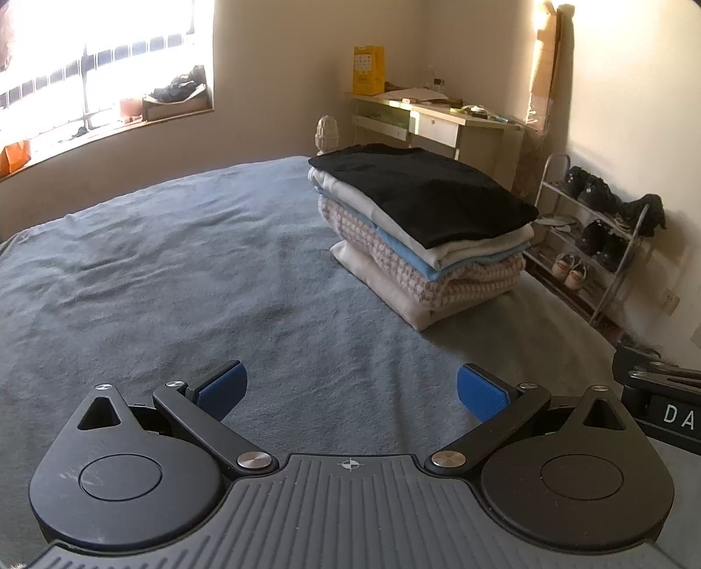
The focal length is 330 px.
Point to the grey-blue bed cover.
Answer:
(175,280)

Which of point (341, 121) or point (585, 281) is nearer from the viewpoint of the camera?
point (585, 281)

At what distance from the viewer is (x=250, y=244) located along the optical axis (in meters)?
0.54

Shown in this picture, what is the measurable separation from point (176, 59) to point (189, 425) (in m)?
2.10

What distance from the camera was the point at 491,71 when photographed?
3.985 feet

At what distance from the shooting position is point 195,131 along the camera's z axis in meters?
1.29

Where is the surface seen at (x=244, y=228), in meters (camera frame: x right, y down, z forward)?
(-0.200, -0.115, 0.578)

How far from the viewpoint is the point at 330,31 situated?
128.8 centimetres

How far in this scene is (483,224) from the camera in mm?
363

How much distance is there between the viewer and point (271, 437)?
0.28m

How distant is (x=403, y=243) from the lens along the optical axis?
13.81 inches

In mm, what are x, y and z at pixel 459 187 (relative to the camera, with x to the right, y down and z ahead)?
(132, -127, 375)

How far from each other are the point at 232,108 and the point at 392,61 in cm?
92.1

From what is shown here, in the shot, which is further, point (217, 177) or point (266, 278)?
point (217, 177)

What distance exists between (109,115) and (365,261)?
1.85 metres

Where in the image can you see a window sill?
(109, 131)

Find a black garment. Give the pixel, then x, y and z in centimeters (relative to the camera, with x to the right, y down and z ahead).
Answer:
(430,197), at (8.7, -10.4, 35.0)

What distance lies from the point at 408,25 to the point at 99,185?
1851 mm

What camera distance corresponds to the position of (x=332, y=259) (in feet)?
1.67

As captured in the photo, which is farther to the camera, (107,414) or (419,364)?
(419,364)
